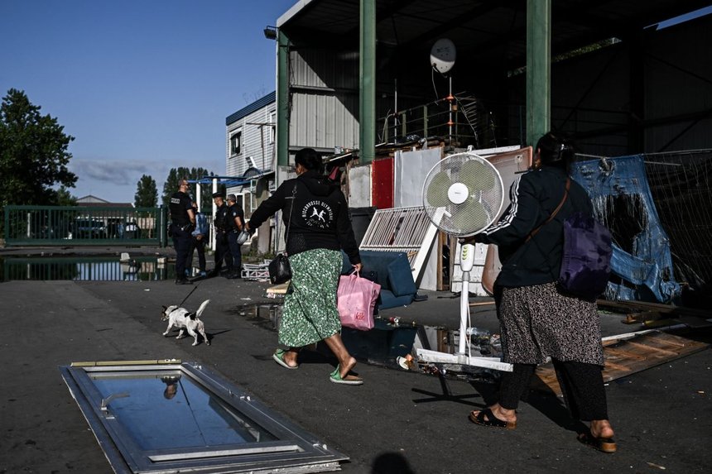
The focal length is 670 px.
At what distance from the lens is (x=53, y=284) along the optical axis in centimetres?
1412

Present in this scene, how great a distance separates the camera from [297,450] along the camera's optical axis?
3852mm

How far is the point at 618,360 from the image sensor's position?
6.43 metres

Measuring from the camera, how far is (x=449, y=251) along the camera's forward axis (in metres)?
13.6

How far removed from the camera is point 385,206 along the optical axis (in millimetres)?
16938

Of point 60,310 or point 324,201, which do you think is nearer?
point 324,201

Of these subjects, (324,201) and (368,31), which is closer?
(324,201)

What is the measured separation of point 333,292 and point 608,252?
257 centimetres

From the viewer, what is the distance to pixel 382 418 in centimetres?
476

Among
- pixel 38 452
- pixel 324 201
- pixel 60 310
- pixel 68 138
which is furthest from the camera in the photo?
pixel 68 138

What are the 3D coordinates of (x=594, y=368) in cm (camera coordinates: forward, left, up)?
(414, -147, -81)

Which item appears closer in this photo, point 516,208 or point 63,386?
point 516,208

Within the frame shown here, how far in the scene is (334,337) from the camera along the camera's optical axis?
19.2 feet

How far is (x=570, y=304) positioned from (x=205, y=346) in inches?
179

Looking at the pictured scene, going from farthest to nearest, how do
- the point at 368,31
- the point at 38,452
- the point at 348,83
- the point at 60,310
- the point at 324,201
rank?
the point at 348,83 → the point at 368,31 → the point at 60,310 → the point at 324,201 → the point at 38,452

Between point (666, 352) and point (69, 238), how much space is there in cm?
3086

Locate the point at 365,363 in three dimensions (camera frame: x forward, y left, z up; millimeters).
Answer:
(6707, -95, -1262)

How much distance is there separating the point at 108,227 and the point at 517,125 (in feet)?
66.0

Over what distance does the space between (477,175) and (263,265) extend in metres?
11.0

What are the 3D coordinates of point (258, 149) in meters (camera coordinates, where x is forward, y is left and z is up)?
(34.12, 4.93, 4.45)

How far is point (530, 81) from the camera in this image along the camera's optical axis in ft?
43.1

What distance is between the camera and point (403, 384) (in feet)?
19.0

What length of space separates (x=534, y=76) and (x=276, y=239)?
12228mm
